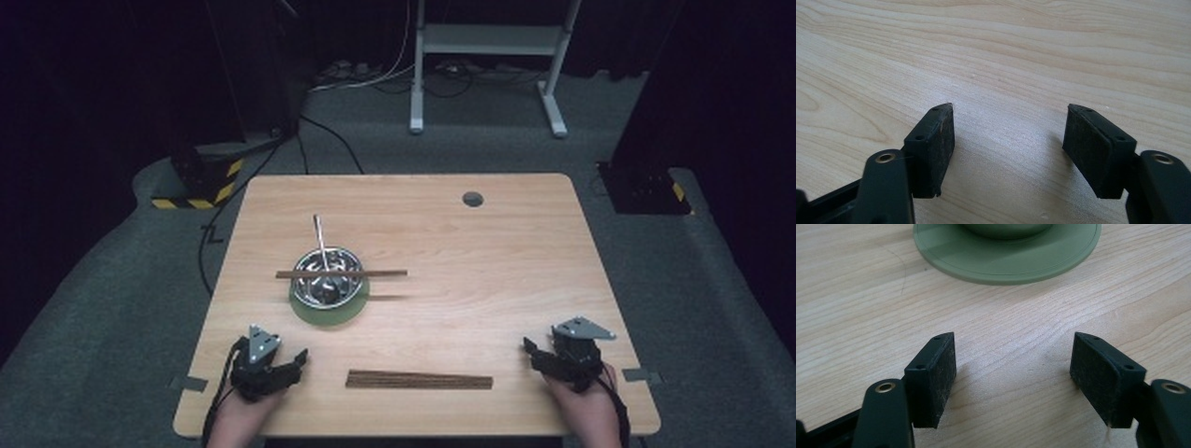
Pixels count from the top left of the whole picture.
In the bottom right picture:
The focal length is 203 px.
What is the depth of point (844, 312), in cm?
13.6
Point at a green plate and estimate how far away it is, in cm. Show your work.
Pixel: (1006, 263)
Endpoints: (920, 255), (1090, 255)
Span in pixels = 1090 − 920 = 170 px
Physical span ≈ 12.9 cm
Distance from the camera = focal length × physical span ÷ span in pixels = 203 × 12.9 ÷ 170 = 15.4 cm
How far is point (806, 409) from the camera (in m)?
0.104
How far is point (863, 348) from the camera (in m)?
0.121
